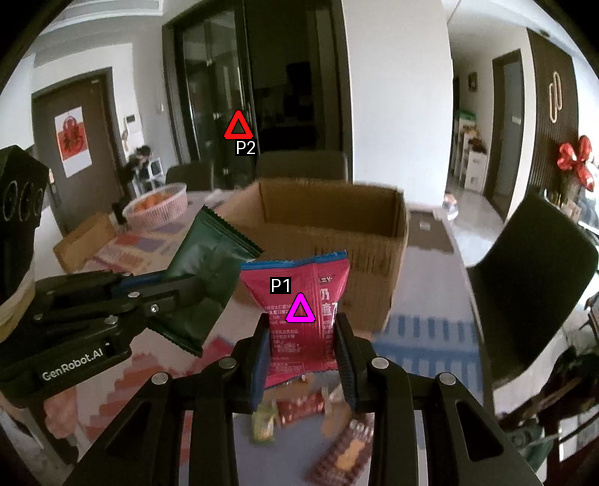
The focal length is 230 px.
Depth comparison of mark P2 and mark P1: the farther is mark P2.
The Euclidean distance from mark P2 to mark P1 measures 187.4 cm.
